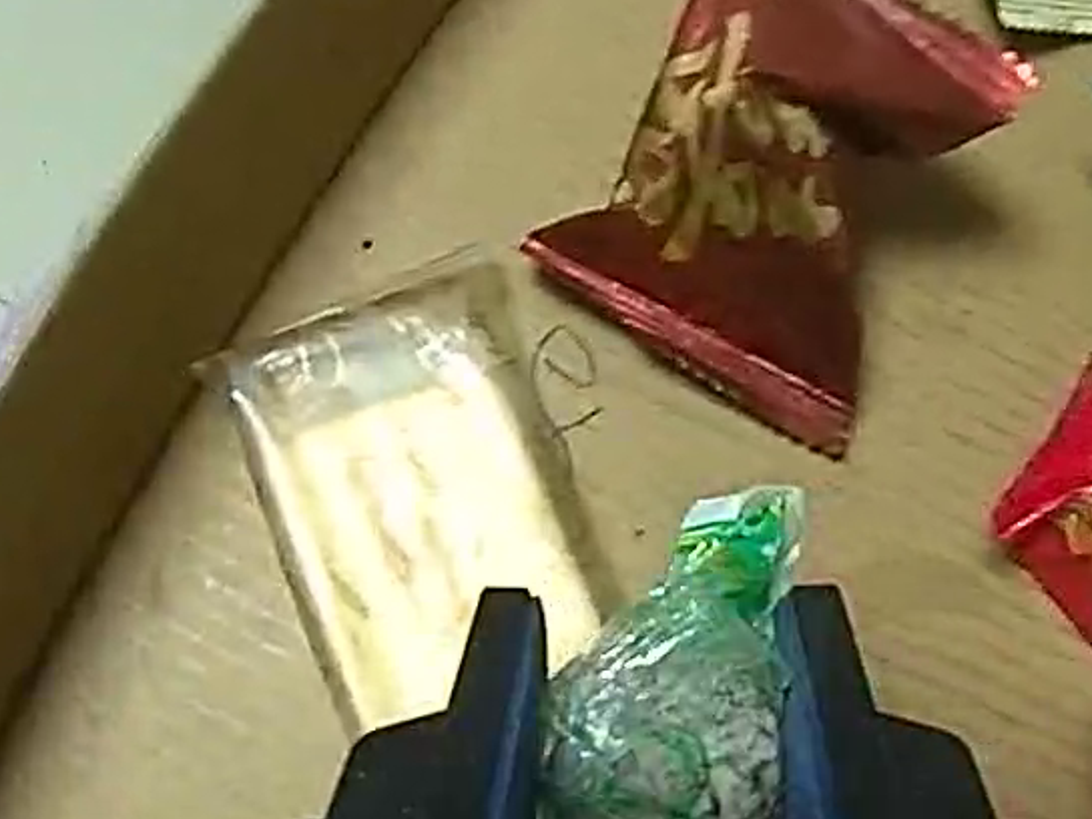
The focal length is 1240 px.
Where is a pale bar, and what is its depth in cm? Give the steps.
Location: (404, 462)
Edge pixels: (273, 547), (554, 442)
Span in pixels = sqrt((554 - 273)^2 + (547 - 442)^2) = 300 px
Physical span: about 3.8 cm
Depth = focal length * physical span / span in pixels = 1240 * 3.8 / 300 = 15.7 cm
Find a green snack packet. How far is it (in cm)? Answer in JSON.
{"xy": [655, 783], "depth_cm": 10.2}
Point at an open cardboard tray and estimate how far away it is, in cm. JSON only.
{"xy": [263, 41], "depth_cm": 14.9}
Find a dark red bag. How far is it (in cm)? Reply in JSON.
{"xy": [765, 181], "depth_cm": 15.4}
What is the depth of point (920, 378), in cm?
17.9
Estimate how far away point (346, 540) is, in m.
0.146
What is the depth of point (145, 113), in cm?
103.6
